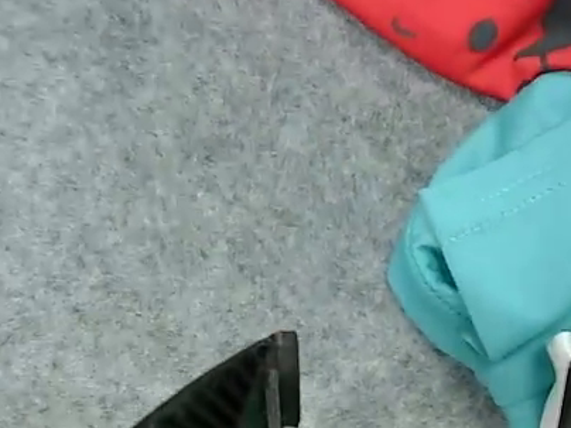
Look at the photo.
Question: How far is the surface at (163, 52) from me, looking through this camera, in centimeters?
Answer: 21.5 cm

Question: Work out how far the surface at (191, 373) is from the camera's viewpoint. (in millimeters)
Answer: 223 mm

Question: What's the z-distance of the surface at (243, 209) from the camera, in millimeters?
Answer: 217 mm

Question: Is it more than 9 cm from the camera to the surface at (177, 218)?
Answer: yes

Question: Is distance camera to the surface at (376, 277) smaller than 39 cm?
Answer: yes

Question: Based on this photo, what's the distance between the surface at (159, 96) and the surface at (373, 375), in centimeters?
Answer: 11.8 cm

